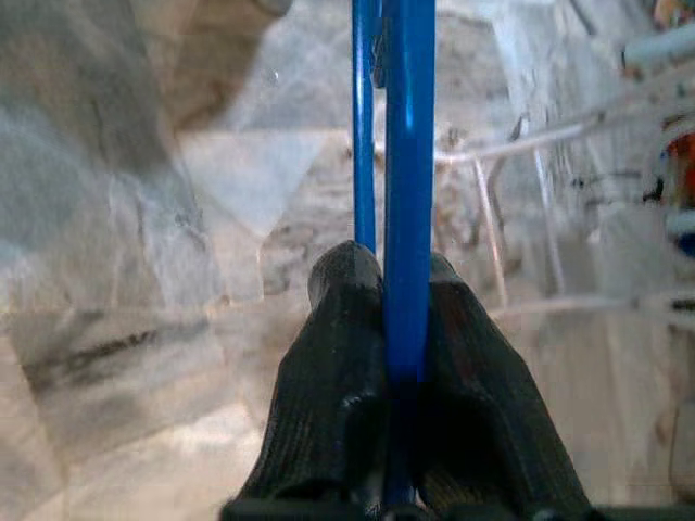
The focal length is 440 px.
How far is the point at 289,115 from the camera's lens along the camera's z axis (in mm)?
850

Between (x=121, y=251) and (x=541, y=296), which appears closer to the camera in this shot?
(x=121, y=251)

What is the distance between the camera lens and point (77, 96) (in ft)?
2.181

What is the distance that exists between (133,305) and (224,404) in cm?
22.9

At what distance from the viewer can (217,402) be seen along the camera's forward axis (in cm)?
75.7

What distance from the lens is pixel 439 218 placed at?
1036mm

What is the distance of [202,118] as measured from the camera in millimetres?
767

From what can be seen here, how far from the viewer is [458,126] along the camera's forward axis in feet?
3.596

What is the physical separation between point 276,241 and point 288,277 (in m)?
0.071

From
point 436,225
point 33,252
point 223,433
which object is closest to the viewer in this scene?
point 33,252

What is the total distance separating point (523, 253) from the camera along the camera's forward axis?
1194 mm

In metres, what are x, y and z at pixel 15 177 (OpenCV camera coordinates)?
(-0.475, -0.113, 0.625)

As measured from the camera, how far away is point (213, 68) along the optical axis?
79.0cm

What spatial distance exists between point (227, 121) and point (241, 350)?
411 millimetres

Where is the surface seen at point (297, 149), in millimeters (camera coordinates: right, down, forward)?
(-99, -208, 853)

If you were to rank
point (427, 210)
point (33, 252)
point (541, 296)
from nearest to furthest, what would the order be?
point (427, 210), point (33, 252), point (541, 296)

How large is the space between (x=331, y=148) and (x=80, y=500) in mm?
730

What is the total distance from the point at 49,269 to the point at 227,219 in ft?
0.903

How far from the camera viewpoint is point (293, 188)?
84.2 cm

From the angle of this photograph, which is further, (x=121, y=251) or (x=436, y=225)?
(x=436, y=225)

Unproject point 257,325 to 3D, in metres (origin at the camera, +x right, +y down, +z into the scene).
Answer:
(-0.162, 0.124, 0.792)

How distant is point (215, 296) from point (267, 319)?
0.103 metres

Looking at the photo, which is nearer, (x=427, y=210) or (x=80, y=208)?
(x=427, y=210)
